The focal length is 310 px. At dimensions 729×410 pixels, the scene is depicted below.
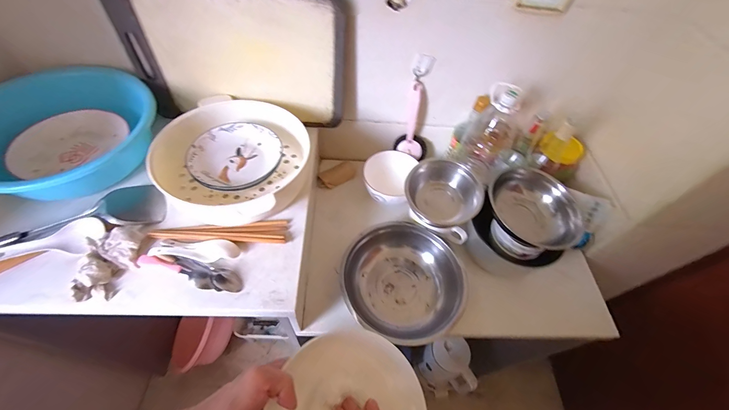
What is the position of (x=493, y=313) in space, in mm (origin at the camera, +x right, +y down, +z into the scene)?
(288, 242, 691)

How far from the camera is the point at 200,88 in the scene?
0.68m

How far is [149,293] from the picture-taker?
50.2cm

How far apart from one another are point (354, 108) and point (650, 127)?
623 millimetres

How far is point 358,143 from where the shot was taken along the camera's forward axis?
99.0 centimetres

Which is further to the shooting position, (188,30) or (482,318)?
(482,318)

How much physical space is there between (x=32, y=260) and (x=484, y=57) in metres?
0.92

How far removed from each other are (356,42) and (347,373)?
0.58 metres

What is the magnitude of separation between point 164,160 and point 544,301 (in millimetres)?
858

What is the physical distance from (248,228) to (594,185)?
0.93 metres

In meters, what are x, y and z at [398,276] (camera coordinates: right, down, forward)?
(0.079, 0.166, 0.713)

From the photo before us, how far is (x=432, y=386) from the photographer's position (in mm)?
1207

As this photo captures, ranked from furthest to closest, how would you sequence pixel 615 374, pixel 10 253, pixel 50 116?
pixel 615 374
pixel 50 116
pixel 10 253

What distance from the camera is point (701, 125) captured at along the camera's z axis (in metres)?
0.55

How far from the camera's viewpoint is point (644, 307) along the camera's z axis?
1276mm

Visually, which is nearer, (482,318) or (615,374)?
(482,318)

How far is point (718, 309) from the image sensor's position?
1.06 meters

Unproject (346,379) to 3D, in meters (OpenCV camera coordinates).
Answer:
(-0.020, 0.197, 0.348)

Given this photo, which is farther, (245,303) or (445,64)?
(445,64)

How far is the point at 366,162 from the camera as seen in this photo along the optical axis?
0.79 meters

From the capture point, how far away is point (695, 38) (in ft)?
1.77

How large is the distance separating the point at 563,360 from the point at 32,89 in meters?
1.95

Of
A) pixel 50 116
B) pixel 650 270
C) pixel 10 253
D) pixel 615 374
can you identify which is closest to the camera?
pixel 10 253
